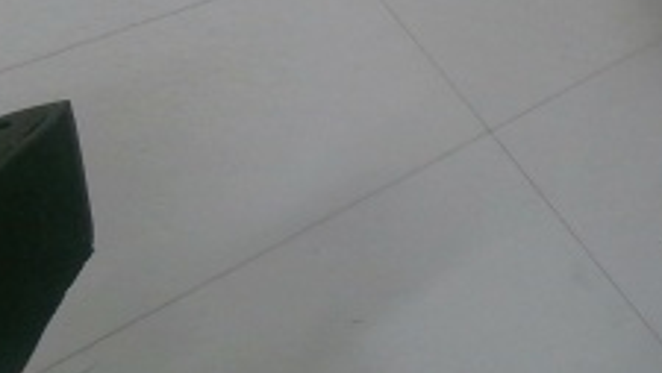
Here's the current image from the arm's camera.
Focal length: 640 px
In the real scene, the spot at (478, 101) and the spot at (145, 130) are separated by 11.4 centimetres, point to point.
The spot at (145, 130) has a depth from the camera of 19.9 centimetres.
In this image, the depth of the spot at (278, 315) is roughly 17.9 centimetres.
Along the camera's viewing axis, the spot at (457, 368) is 18.0 centimetres out.
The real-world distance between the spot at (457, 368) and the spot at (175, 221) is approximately 9.2 centimetres.
